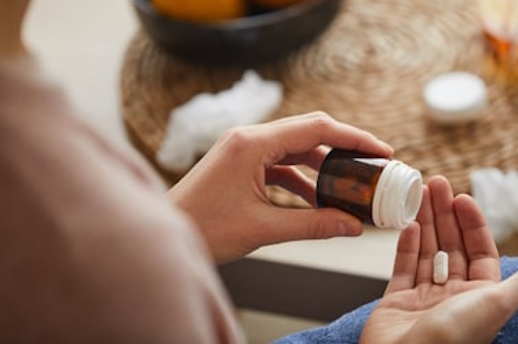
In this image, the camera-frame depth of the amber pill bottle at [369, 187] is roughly 103.2 centimeters.
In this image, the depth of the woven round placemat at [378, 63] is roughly 135.1 centimeters.
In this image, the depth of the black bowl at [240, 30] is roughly 130.2 centimeters.
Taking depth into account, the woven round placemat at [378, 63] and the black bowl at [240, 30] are 12.5 centimeters apart.
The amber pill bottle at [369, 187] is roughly 4.0 centimeters across.
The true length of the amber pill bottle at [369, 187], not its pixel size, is 6.6 centimeters.
